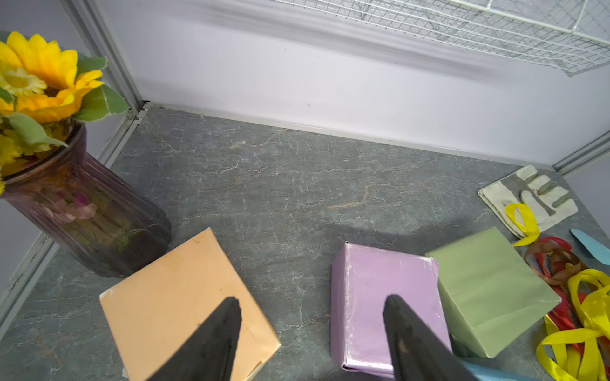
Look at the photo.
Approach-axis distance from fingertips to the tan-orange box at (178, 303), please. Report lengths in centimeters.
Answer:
10.1 cm
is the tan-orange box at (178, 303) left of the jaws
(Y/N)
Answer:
Y
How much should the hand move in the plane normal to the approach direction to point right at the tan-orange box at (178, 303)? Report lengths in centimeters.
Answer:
left: 14.8 cm and down: 13.4 cm
